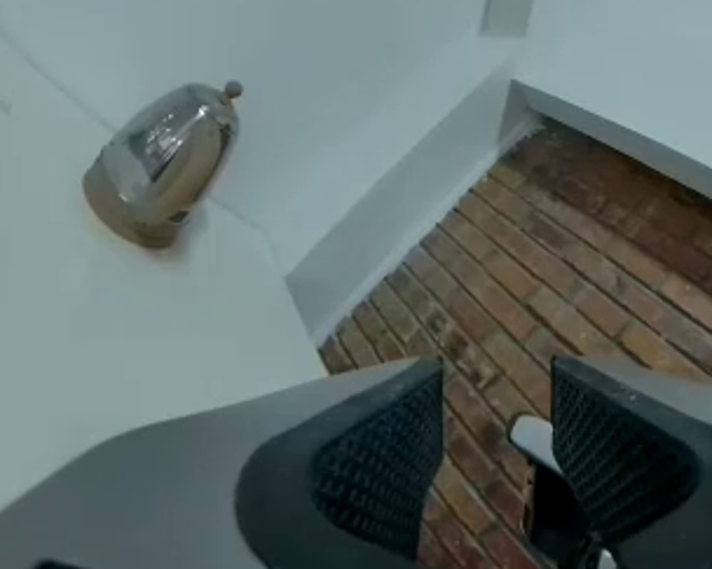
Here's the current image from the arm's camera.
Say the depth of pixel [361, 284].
82.1 centimetres.
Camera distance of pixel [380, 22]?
57.6 centimetres.
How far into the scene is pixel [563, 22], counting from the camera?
53.3 centimetres.
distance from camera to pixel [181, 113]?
40.9 centimetres.
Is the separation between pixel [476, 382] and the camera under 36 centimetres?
No.
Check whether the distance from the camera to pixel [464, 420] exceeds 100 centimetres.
No.
